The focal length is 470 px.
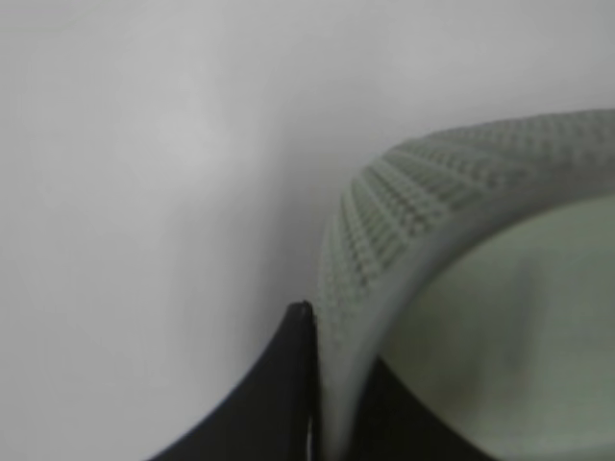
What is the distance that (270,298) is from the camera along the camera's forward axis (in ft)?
0.823

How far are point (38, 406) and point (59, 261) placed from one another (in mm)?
84

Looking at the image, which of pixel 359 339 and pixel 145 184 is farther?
pixel 145 184

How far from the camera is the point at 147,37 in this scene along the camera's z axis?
8.80 inches

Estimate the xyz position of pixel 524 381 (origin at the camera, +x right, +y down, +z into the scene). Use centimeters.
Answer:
(8.1, 6.2, 18.0)

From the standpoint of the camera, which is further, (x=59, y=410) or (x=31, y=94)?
(x=59, y=410)

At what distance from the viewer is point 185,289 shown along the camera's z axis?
24.8 centimetres

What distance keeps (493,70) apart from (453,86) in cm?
2.1

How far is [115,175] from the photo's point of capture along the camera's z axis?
236mm

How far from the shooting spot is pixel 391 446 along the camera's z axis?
6.4 cm

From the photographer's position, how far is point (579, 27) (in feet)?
0.746

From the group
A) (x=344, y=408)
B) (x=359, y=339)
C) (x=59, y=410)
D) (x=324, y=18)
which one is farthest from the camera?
(x=59, y=410)

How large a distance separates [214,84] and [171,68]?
0.021 meters

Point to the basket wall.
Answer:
[432, 182]

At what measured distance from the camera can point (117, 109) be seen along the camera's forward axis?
0.229 meters

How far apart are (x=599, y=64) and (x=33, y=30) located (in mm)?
270

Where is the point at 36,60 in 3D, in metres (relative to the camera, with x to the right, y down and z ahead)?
(-0.129, -0.074, 0.224)

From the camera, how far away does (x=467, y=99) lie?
23.3cm
